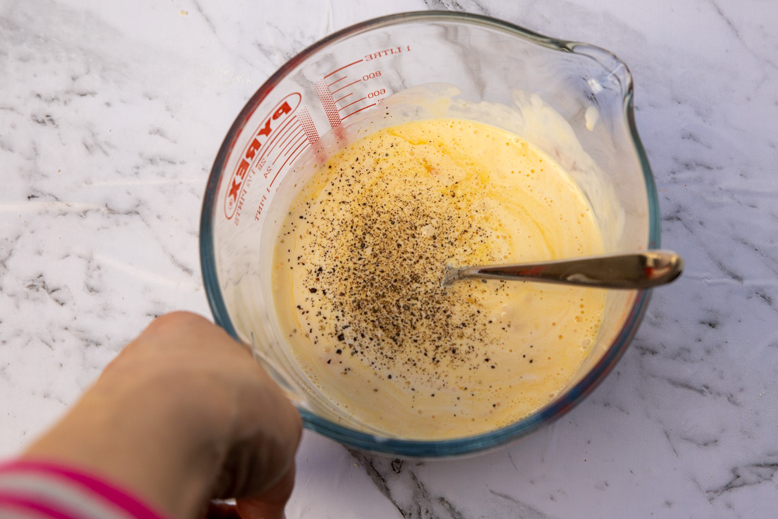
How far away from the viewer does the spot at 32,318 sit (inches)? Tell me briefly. It's roughly 11 in from the lens.
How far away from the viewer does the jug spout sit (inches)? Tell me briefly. It's roughly 9 in from the lens.
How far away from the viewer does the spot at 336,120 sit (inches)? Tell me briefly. It's roughly 10 in from the lens.
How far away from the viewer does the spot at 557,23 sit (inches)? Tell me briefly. It's roughly 11 in from the lens.
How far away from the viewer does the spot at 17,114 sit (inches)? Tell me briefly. It's roughly 11 in from the lens.
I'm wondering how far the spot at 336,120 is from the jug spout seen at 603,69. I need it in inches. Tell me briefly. Around 4 in, point to point.
